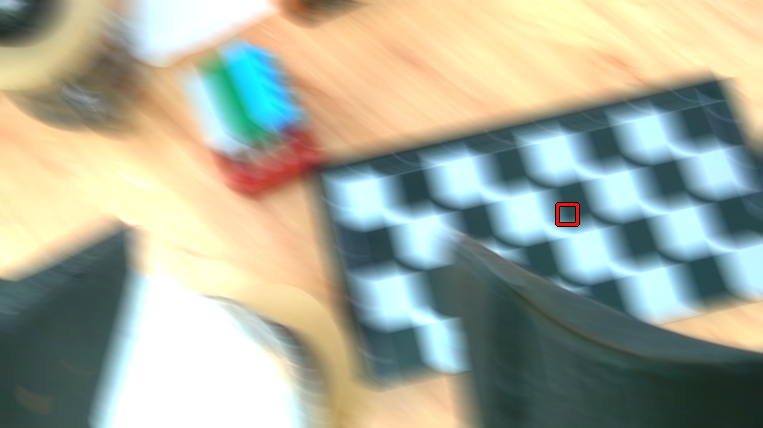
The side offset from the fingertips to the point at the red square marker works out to 188 millimetres to the right.
